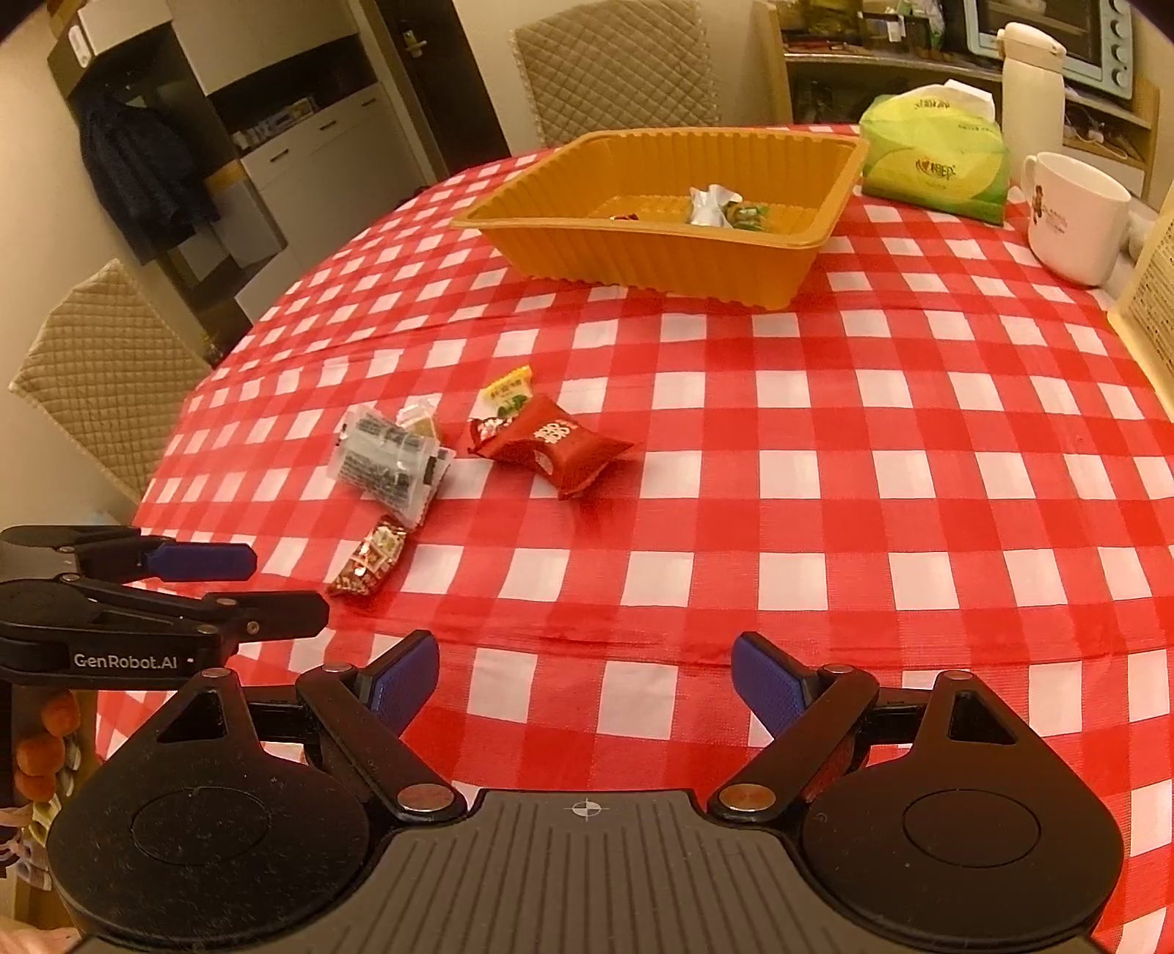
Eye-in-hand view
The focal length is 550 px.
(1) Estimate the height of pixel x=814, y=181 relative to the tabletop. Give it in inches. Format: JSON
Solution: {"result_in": 1.0}
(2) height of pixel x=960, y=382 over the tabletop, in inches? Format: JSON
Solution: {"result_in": 0.0}
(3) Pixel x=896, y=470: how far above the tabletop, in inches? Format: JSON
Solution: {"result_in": 0.0}
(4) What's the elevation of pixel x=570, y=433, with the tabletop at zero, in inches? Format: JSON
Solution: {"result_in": 0.9}
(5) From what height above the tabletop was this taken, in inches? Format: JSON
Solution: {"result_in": 7.7}
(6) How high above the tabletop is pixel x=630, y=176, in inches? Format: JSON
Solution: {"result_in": 0.8}
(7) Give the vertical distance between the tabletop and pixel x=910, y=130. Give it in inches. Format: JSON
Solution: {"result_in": 2.7}
